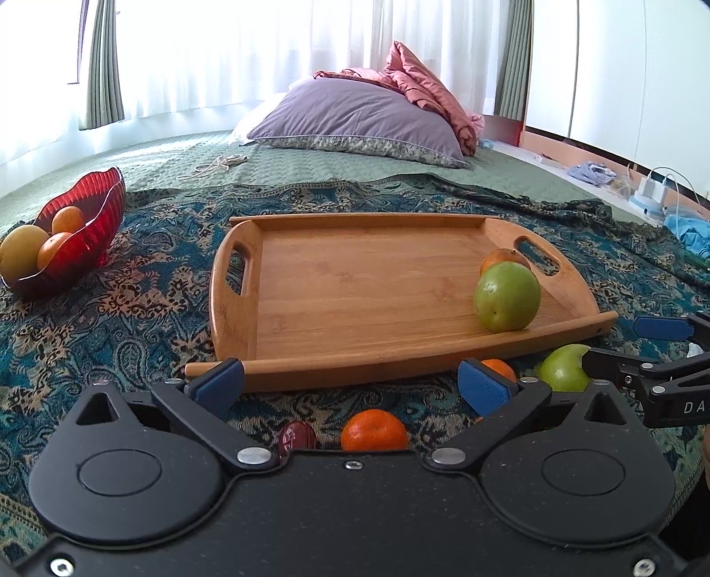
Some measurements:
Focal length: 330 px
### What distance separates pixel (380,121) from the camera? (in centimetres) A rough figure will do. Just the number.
90

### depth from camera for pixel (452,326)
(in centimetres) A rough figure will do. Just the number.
26

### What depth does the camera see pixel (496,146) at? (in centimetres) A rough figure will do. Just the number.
144

